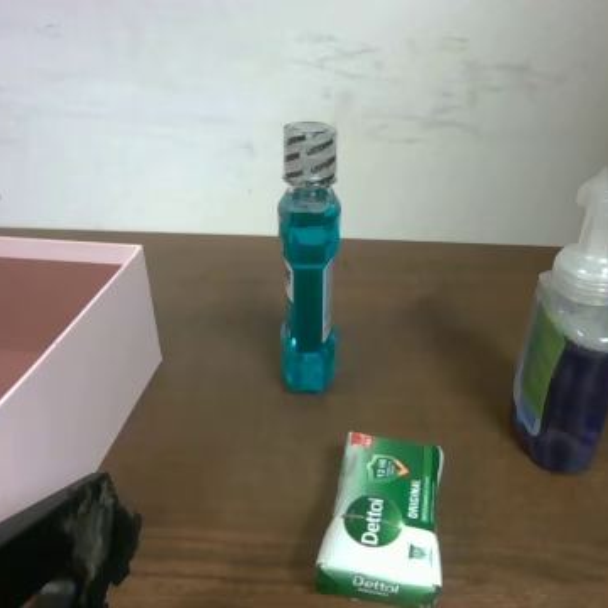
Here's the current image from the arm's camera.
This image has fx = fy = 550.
**Question:** The arm must reach the green soap pack at x=379, y=558, starting from the bottle at x=575, y=357; which direction across the image is that, left or right?
a) right b) left
**Answer:** b

**Question:** On a slide of this picture viewed from its reverse side, which way from the green soap pack at x=379, y=558 is the bottle at x=575, y=357, left or right?
a) right b) left
**Answer:** b

